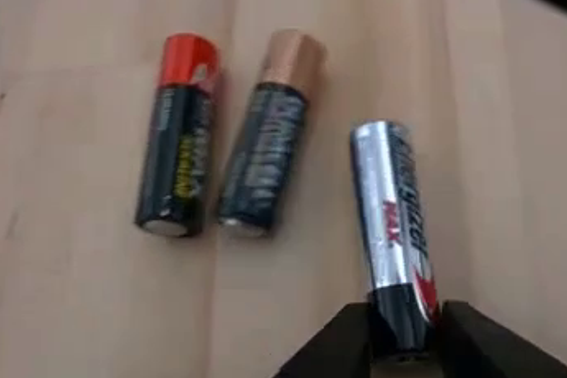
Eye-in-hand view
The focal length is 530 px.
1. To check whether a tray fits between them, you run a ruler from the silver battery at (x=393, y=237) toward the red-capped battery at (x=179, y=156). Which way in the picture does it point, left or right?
left
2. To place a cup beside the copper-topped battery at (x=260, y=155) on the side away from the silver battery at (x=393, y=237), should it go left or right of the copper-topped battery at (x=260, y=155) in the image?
left
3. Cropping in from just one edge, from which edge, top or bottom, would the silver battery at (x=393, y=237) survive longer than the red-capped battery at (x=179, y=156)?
top
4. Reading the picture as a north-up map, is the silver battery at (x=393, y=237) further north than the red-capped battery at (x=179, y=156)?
no
